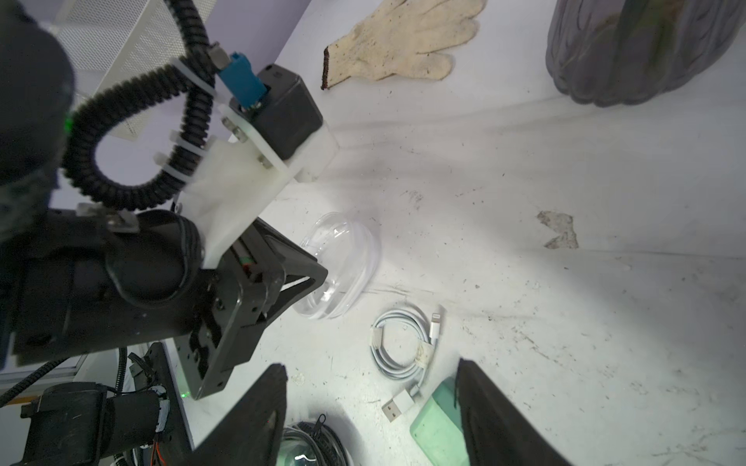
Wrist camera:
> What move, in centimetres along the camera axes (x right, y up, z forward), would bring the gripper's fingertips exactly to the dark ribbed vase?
(17.0, 15.9, 7.5)
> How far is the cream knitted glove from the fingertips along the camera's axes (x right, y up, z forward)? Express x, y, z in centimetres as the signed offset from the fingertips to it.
(4.9, 26.8, 23.2)
